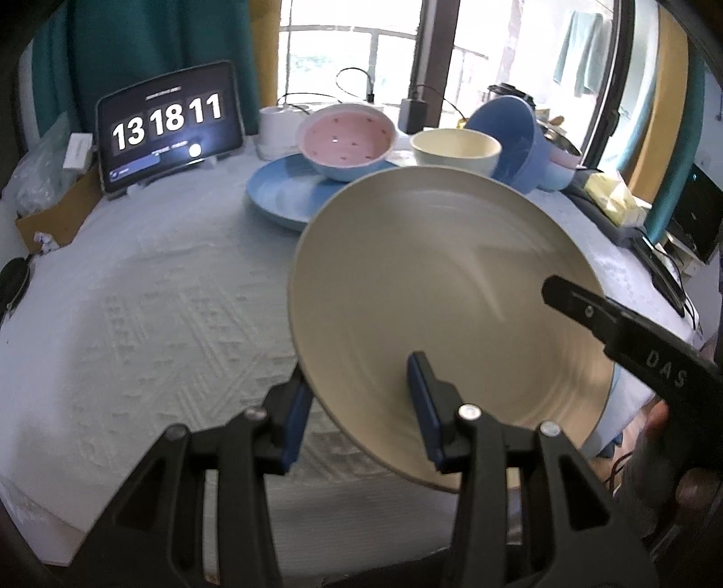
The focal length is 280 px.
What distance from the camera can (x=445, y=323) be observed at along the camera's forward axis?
154mm

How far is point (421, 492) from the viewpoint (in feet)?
0.398

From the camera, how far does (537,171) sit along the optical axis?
267 mm

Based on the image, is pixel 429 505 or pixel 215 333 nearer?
pixel 429 505

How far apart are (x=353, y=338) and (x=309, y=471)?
7.9cm

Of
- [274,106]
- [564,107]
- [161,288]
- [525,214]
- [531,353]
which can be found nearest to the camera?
[531,353]

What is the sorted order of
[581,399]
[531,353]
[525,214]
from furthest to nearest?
[525,214] → [531,353] → [581,399]

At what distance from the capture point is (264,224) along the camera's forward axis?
26.0cm

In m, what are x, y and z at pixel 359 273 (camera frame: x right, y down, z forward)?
(0.000, -0.010, 0.149)

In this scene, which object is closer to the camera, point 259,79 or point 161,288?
point 161,288

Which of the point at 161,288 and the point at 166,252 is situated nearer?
the point at 161,288

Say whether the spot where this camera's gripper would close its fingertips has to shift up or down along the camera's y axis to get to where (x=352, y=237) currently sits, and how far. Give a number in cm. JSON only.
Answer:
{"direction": "up", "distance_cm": 6.5}

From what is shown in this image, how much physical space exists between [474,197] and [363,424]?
0.525 feet

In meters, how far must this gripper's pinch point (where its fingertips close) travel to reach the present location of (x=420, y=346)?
0.035

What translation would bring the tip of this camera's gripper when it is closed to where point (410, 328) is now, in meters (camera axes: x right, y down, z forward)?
(0.027, -0.015, 0.016)

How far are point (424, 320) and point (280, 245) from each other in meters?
0.151

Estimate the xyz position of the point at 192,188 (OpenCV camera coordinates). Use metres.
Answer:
(-0.223, -0.137, 0.302)

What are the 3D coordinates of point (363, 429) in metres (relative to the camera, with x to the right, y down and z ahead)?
(0.001, 0.052, 0.096)

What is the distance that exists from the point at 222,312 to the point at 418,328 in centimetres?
13.9

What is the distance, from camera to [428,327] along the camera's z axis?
15.0cm

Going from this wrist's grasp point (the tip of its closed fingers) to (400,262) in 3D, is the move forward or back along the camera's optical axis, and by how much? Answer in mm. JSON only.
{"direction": "forward", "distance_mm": 31}

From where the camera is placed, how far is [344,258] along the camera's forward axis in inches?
5.75

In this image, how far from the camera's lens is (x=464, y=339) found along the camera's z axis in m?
0.152

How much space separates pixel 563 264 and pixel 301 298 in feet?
0.559

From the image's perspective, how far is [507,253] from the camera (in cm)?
16.9

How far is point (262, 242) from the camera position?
241mm

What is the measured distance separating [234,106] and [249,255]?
11.91 inches
